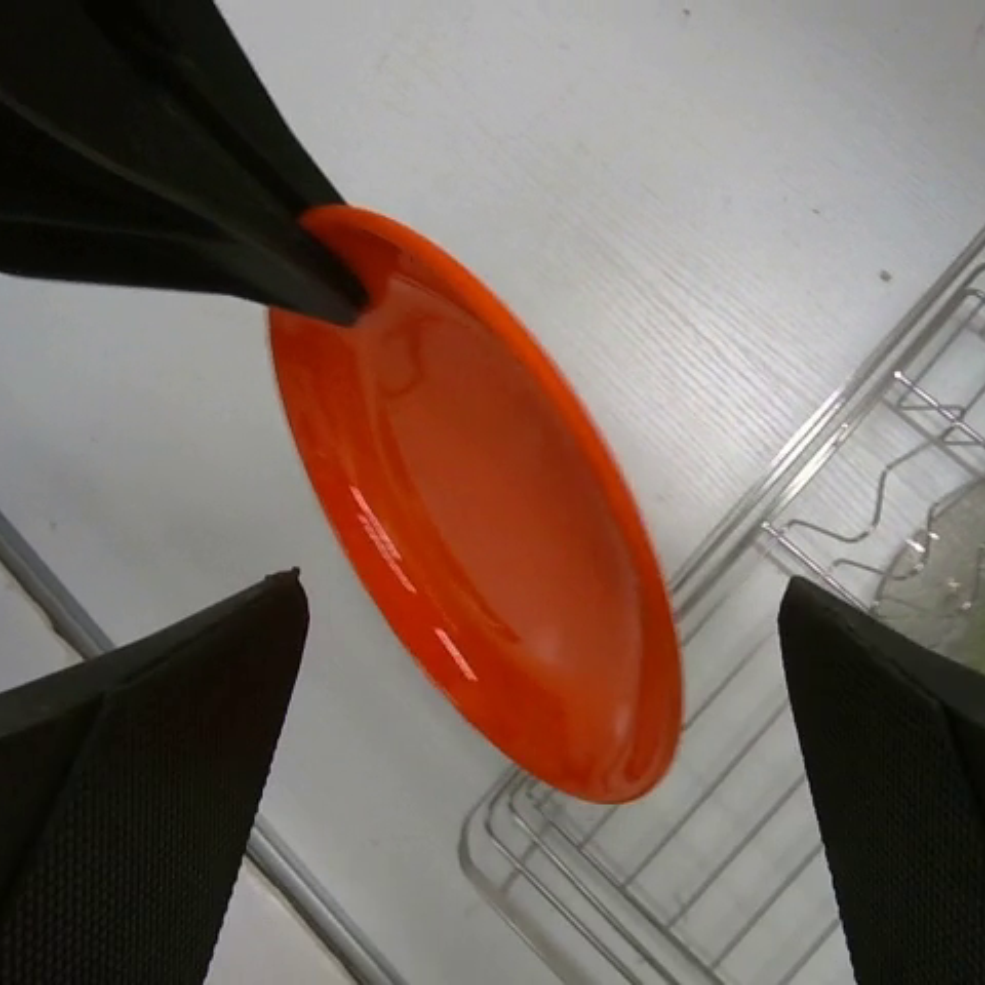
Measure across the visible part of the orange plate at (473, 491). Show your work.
True size ≈ 14.5 cm
Edges: (314, 212), (641, 794)
Apparent size = √((641 - 314)² + (794 - 212)²) = 668 px
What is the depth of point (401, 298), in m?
0.189
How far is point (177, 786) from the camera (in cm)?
10.1
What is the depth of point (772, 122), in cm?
47.5
